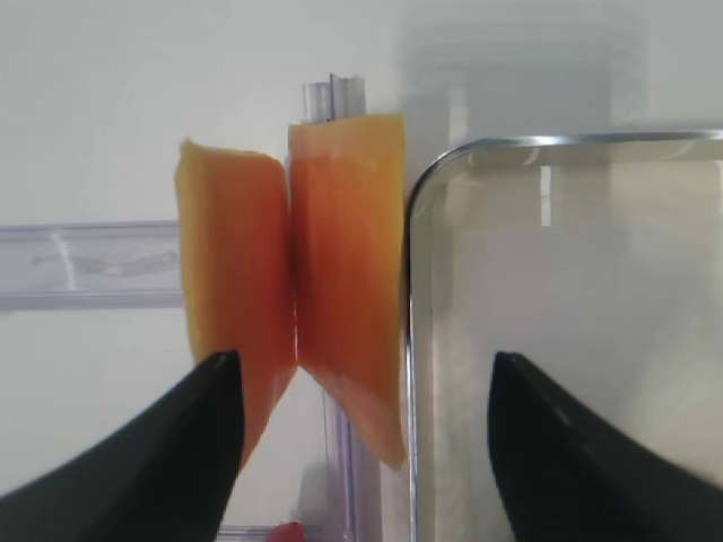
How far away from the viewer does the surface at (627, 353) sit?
217 millimeters.
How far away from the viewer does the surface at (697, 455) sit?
221 millimeters.
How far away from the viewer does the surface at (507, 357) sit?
113 millimeters.
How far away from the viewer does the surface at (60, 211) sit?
225 millimeters.
